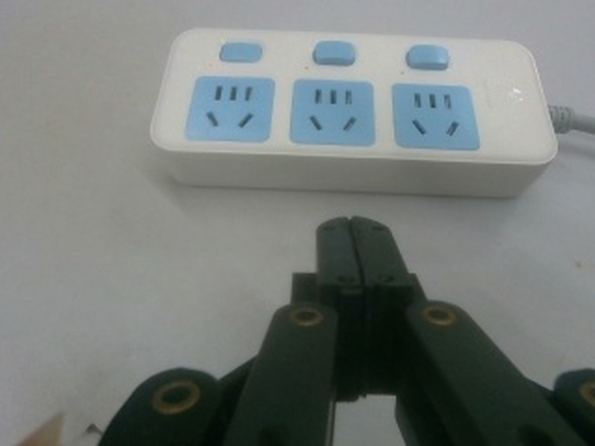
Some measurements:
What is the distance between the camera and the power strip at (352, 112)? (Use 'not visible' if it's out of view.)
16.6 centimetres
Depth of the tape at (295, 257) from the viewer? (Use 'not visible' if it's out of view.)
not visible
